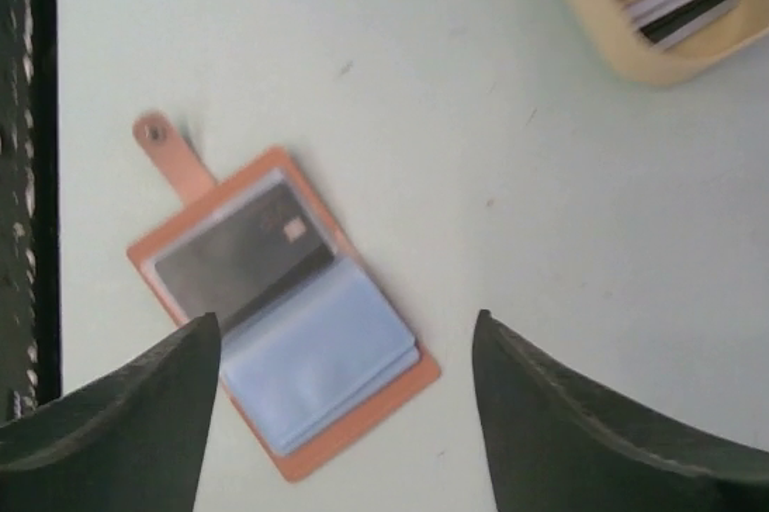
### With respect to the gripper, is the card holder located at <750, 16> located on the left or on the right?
right

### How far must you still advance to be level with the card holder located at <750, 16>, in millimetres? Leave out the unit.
250

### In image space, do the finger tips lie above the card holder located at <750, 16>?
no

